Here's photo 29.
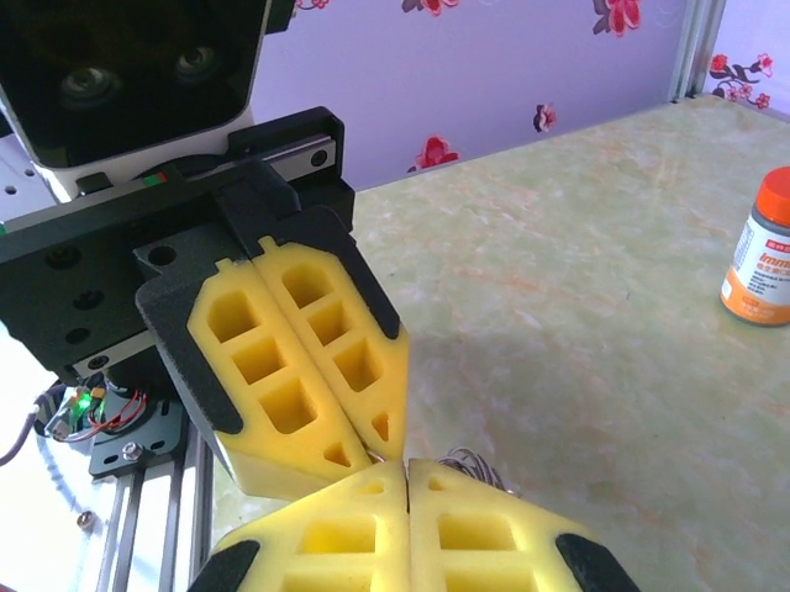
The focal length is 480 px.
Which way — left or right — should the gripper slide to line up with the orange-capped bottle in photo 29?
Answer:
right
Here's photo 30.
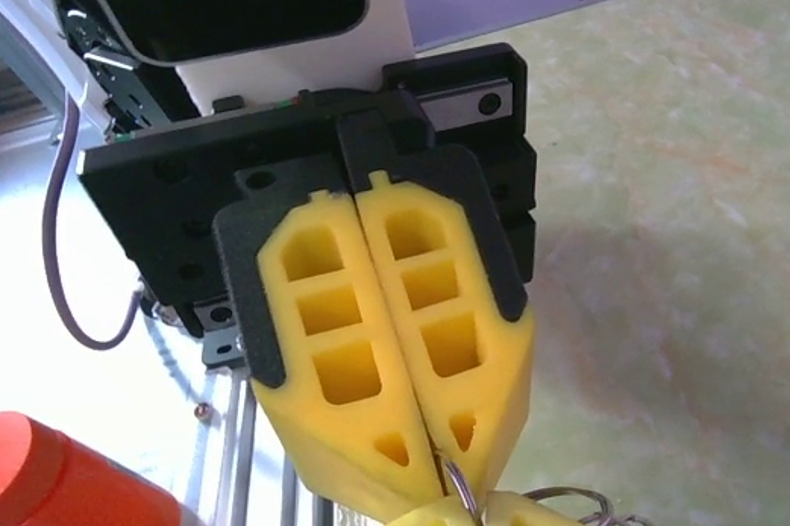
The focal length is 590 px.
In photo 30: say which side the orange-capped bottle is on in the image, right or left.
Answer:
left
